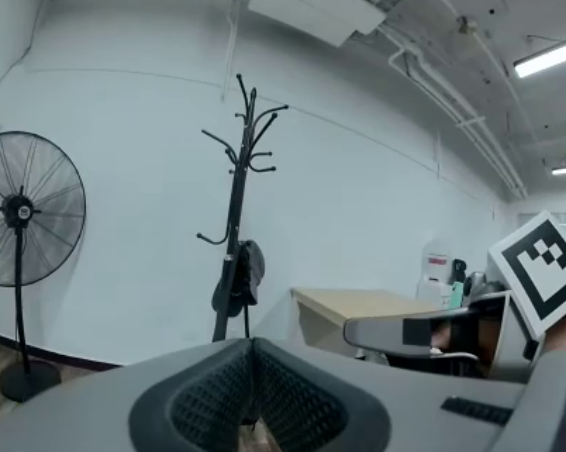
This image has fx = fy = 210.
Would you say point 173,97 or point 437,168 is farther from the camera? The farther one is point 437,168.
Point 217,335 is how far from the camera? 0.75 m from the camera.
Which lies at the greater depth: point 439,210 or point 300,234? It would be point 439,210.
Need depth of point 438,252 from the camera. Maybe 2.24 m.
